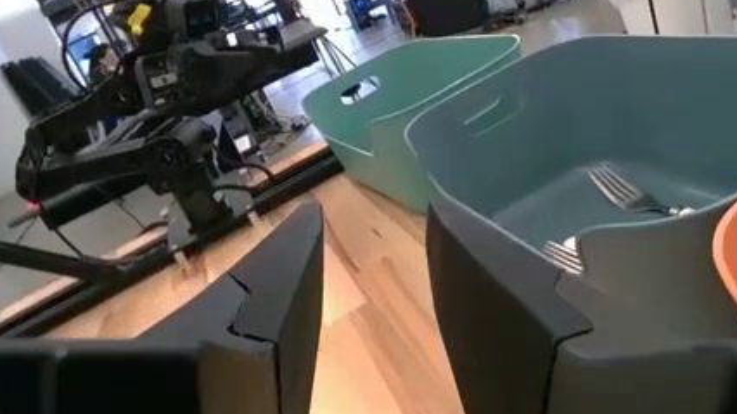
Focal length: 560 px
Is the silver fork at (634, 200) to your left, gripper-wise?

No

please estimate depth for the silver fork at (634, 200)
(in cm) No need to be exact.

About 43 centimeters.

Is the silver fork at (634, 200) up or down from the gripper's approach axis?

Down.

